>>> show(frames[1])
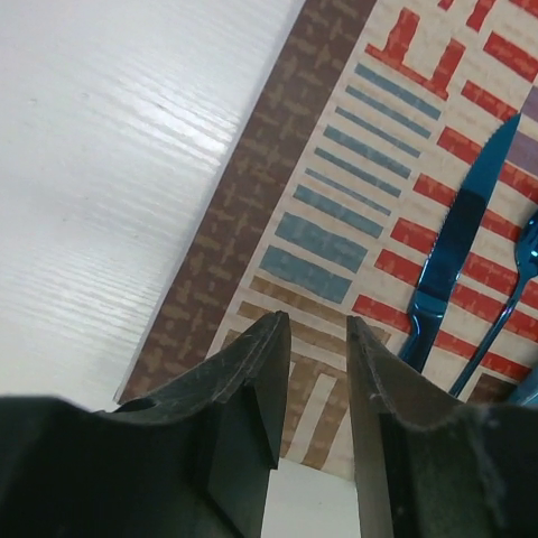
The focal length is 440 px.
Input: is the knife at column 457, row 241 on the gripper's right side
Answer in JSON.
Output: {"result": true}
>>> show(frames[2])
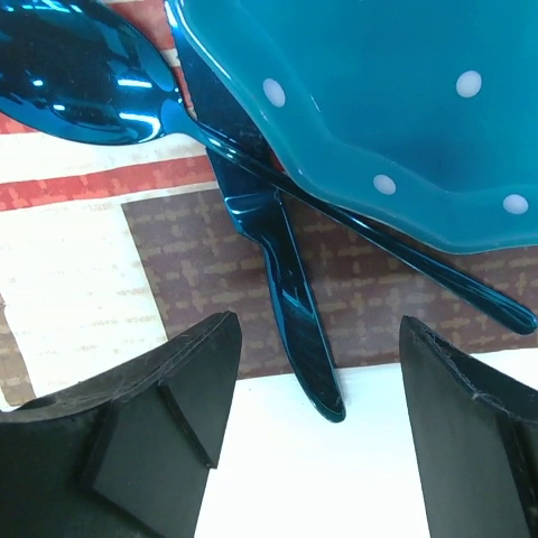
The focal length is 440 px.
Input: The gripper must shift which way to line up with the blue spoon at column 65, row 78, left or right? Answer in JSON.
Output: {"result": "left"}
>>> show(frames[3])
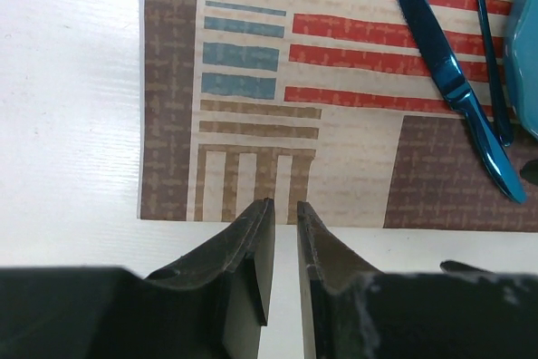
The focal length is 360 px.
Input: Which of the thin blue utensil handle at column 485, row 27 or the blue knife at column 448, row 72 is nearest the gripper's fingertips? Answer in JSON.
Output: {"result": "blue knife"}
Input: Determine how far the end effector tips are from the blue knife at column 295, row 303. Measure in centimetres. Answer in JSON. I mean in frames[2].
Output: {"result_cm": 2.3}
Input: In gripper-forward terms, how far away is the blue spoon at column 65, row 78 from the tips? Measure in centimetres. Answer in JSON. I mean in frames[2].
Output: {"result_cm": 3.5}
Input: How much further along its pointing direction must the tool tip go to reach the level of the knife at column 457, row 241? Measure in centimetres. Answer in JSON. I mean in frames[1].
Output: {"result_cm": 7.5}
